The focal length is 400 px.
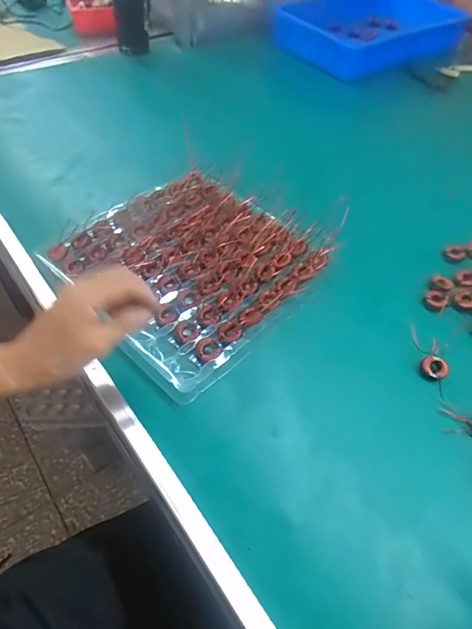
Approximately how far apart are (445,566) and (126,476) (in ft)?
2.725

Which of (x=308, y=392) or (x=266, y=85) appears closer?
(x=308, y=392)

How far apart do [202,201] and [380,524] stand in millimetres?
452

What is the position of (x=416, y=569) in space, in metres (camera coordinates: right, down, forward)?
(0.154, 0.217, 0.345)

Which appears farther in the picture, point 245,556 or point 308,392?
point 308,392

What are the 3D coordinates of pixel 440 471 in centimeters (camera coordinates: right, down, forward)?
(19.6, 15.0, 38.9)

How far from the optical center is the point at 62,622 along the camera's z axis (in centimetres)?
37.9

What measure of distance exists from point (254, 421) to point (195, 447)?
0.209 ft

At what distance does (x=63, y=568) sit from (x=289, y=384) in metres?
0.296

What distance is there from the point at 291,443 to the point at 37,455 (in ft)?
2.918

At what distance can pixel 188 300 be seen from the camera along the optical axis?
0.472 meters

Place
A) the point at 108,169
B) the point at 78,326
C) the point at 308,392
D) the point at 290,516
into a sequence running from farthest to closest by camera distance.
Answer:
the point at 108,169 → the point at 308,392 → the point at 290,516 → the point at 78,326

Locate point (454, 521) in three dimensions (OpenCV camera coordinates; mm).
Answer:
(197, 187, 368)

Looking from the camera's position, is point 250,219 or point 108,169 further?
point 108,169

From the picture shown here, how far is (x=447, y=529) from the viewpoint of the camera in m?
0.364

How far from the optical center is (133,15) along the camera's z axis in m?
0.944

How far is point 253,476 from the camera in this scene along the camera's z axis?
37.0 cm

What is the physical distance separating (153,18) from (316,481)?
1081 mm

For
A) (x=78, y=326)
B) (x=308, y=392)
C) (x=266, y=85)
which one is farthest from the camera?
(x=266, y=85)

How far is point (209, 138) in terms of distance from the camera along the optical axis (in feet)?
2.845

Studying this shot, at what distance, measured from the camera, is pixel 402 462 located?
1.289ft

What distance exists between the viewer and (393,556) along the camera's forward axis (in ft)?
1.136

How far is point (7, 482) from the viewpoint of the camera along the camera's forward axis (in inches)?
38.96
